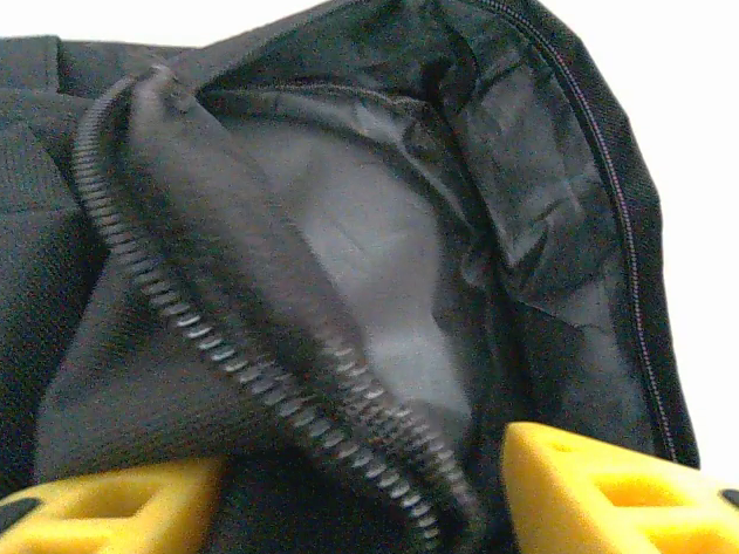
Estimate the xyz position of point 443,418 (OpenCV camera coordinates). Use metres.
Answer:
(0.035, 0.068, 0.220)

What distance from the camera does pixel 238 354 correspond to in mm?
65

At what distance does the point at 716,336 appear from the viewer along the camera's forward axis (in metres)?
0.302

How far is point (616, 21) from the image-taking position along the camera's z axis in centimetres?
29.1

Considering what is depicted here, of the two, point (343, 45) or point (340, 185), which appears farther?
point (340, 185)

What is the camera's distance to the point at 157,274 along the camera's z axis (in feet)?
0.221

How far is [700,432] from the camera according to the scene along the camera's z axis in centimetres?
29.6

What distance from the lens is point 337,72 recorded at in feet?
0.652

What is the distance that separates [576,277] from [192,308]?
0.148m

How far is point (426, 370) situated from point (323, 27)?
0.152m

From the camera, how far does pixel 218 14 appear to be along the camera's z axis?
230 millimetres

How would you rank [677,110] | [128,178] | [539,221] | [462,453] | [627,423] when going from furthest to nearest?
[677,110]
[462,453]
[539,221]
[627,423]
[128,178]

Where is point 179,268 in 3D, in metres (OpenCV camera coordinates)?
(-0.028, -0.001, 0.068)

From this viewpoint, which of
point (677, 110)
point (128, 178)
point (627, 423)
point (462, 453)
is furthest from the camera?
point (677, 110)

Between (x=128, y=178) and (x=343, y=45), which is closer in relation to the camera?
(x=128, y=178)

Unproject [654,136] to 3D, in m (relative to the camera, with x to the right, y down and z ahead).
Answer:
(0.185, -0.091, 0.295)

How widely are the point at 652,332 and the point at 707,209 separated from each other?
21.6 cm

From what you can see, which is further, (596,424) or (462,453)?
(462,453)

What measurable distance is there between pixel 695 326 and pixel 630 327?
0.189m

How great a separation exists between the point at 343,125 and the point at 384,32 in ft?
0.183

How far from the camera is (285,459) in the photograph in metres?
0.074

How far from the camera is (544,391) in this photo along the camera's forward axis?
183 mm

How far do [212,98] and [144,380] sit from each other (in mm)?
164
